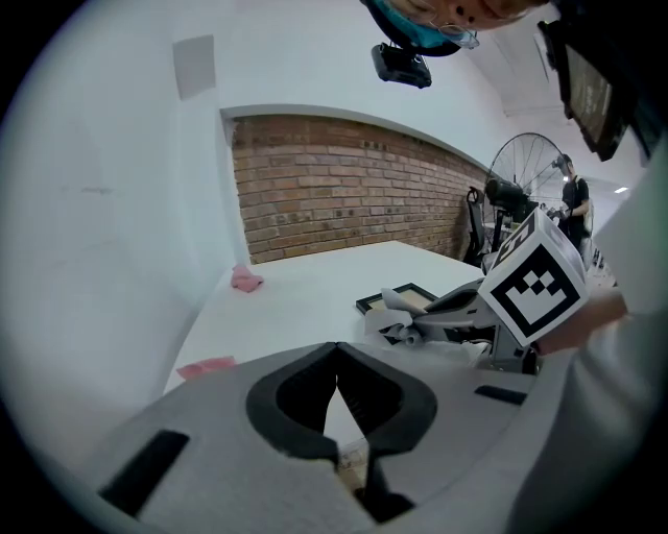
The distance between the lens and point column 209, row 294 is 521 millimeters.
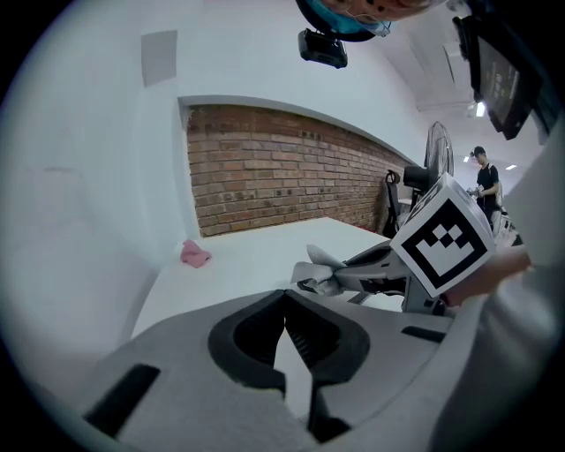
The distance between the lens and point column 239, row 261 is 371 millimeters.
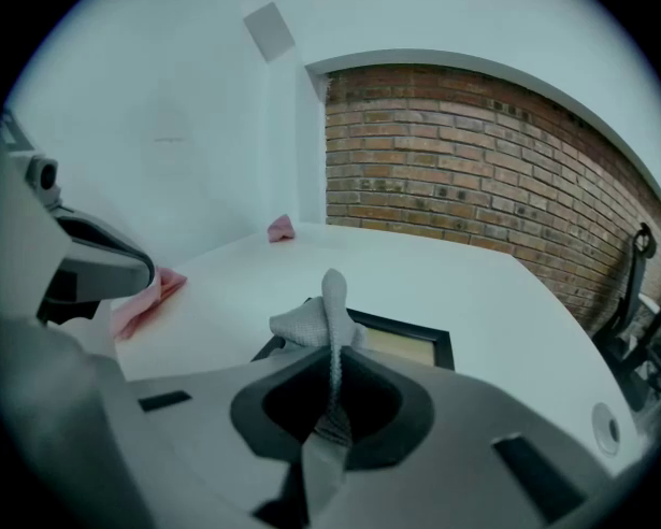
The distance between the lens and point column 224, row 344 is 134 millimeters.
